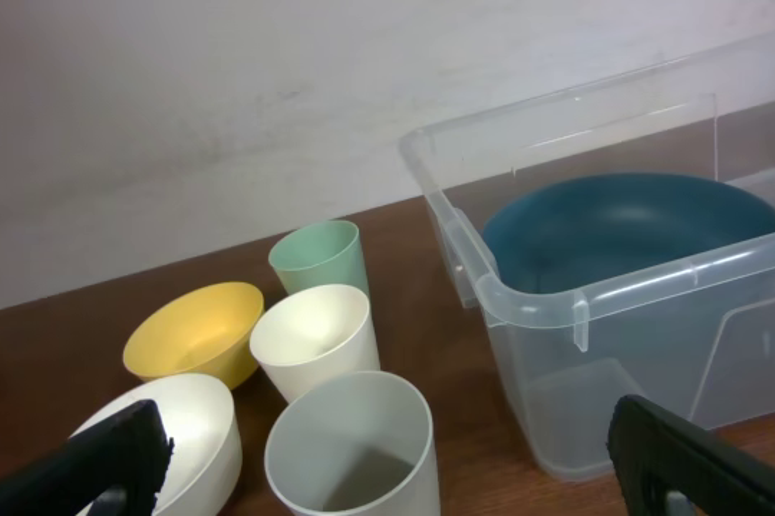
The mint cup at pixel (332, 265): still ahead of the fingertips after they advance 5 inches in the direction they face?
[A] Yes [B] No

A

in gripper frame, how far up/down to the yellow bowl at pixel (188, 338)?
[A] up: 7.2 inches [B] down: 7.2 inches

B

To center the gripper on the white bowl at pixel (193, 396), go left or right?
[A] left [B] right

A

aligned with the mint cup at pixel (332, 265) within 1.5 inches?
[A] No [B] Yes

A

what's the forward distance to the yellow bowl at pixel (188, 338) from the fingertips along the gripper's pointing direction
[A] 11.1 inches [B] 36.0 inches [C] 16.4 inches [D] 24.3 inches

A

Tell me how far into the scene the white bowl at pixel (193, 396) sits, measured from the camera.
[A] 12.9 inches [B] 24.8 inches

A

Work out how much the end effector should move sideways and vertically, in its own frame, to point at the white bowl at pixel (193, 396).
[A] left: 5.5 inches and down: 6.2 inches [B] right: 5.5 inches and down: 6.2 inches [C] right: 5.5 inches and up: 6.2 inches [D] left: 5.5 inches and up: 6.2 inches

A

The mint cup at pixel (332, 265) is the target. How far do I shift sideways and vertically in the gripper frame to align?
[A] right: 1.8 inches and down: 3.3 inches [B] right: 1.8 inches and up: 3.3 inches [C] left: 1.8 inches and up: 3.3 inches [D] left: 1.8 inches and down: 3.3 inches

D

